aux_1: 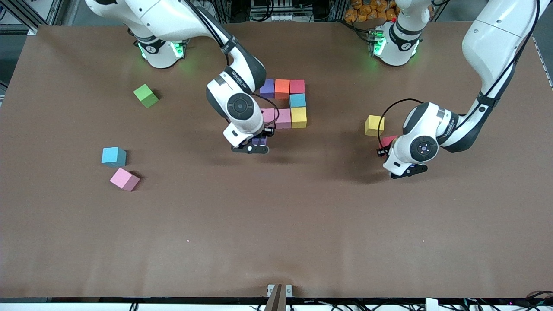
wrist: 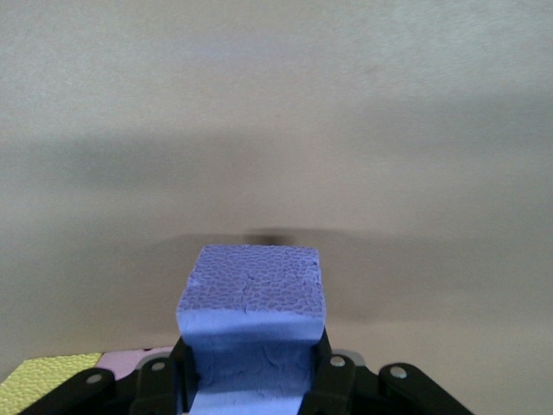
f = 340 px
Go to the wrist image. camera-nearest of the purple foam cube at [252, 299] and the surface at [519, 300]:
The purple foam cube at [252, 299]
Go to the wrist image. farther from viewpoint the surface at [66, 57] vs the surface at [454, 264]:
The surface at [454, 264]
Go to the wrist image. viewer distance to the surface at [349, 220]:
20.8 centimeters
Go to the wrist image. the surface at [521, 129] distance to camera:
18.9 centimeters
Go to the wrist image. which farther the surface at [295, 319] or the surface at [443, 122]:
The surface at [443, 122]
